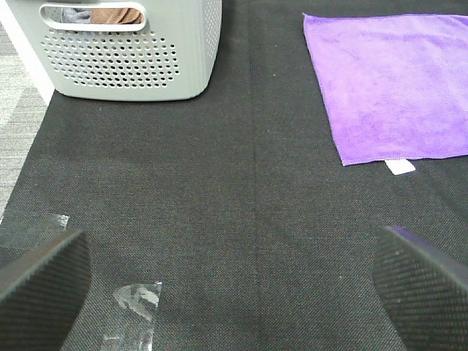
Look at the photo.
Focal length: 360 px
The vertical direction in the picture that takes the tag to the towel at 101,16 is up.
For the tag to get to the towel at 101,16, it must be dragged across the image to the left.
